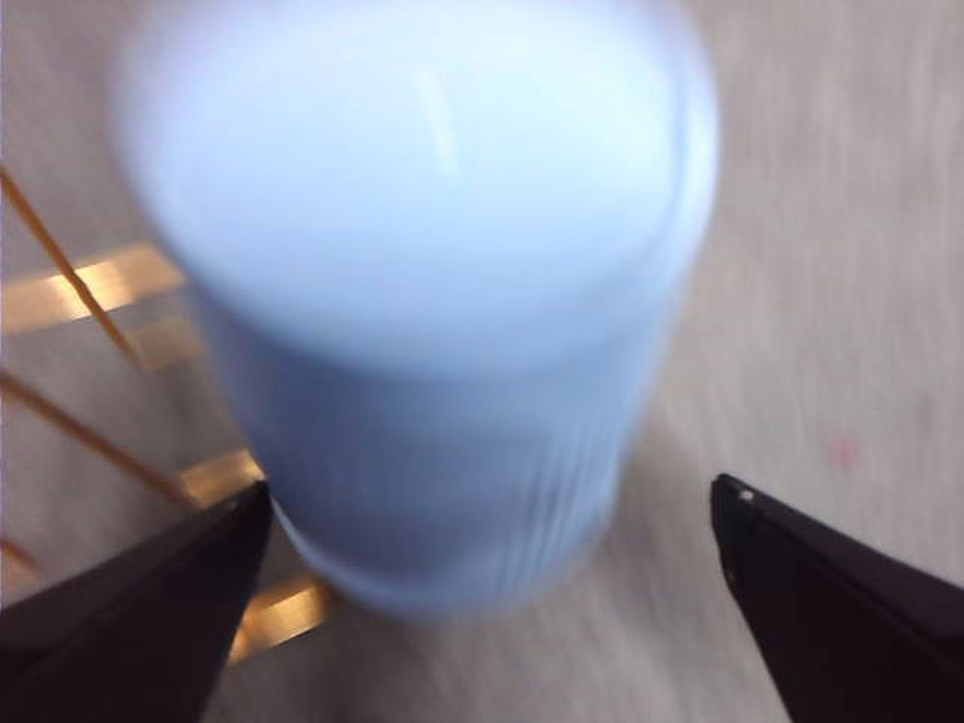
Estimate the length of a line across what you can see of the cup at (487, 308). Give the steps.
Physical size ≈ 17.8 cm
Opposite edges: (192, 308), (675, 308)
Size in the image = 675 − 192 = 483 px
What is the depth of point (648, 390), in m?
0.243
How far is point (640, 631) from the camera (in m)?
0.197
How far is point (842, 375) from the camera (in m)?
0.253
